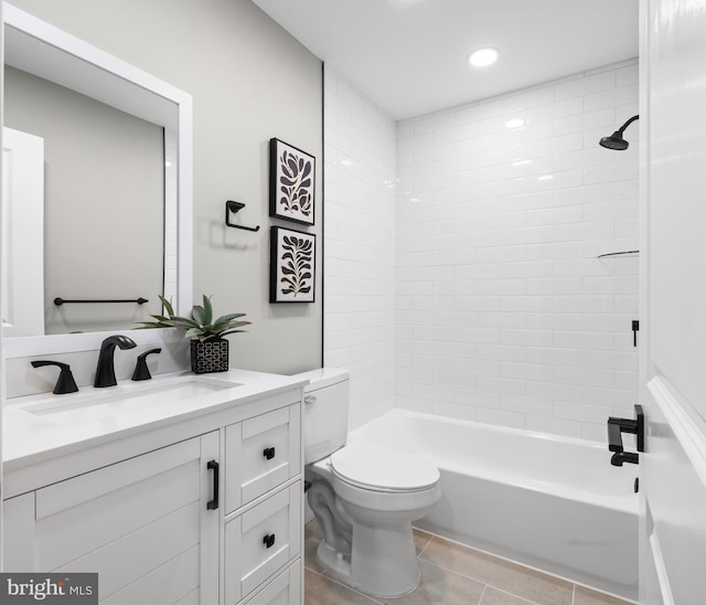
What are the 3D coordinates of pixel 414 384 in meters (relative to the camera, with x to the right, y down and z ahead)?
(0.46, 0.62, 3.11)

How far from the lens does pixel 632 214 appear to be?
7.82 ft

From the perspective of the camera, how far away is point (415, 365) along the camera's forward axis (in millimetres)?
3115

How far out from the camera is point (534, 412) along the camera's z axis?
8.77 feet

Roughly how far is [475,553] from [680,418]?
6.69 feet

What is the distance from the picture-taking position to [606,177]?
8.07 feet

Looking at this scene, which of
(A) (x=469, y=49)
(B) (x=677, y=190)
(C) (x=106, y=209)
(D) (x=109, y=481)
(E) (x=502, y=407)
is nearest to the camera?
(B) (x=677, y=190)

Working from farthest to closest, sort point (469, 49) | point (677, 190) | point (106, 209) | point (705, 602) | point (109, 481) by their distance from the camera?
point (469, 49) → point (106, 209) → point (109, 481) → point (677, 190) → point (705, 602)

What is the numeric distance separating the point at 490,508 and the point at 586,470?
747mm

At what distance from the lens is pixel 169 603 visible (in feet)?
3.39

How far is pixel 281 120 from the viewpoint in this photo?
2.15m

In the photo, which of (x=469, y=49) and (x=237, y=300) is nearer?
(x=237, y=300)

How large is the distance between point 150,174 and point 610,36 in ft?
7.87

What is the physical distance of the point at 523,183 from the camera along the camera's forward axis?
271 cm

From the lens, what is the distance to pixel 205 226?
175cm

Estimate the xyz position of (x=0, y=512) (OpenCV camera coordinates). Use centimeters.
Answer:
(-44, 26, 52)

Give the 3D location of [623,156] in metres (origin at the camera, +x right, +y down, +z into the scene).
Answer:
(1.57, -0.85, 2.40)

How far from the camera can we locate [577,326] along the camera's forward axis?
2547 millimetres

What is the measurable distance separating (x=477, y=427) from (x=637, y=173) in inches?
71.0

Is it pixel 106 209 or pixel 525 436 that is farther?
pixel 525 436

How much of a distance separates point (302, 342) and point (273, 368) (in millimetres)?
259

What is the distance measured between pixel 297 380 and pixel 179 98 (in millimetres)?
1192

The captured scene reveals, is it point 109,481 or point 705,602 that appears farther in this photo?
point 109,481
